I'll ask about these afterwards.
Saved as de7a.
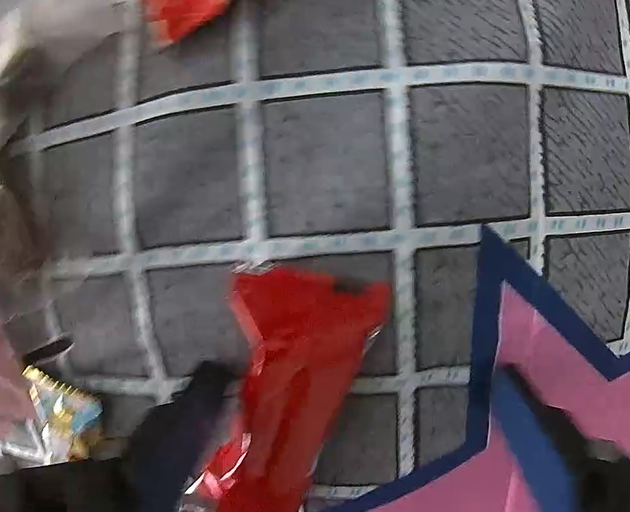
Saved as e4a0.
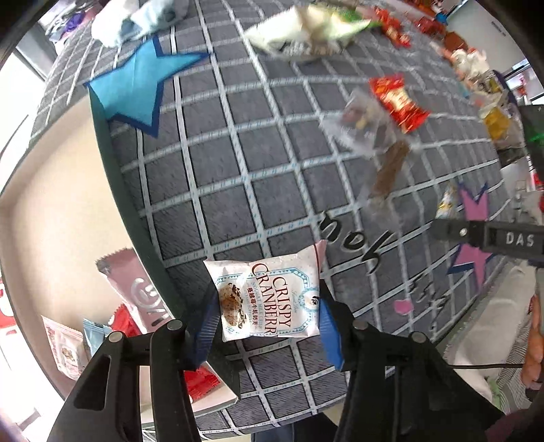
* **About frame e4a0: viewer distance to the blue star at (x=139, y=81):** 13.7 cm
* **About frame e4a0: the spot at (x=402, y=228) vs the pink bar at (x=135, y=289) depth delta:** 4.8 cm
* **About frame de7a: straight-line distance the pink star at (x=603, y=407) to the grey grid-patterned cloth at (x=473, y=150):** 10.2 cm
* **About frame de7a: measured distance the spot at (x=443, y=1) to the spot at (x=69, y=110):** 12.2 cm
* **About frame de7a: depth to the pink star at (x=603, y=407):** 11.1 cm
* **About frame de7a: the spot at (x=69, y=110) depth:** 11.2 cm
